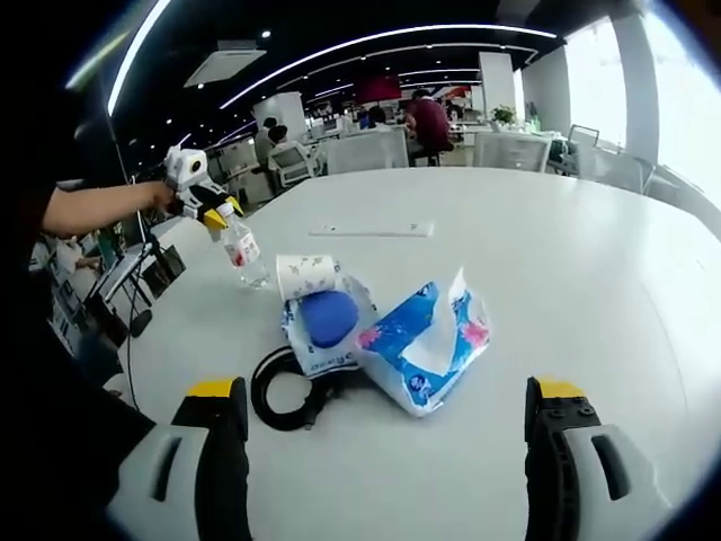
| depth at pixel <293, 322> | 0.323 m |
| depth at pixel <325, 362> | 0.253 m |
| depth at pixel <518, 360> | 0.237 m |
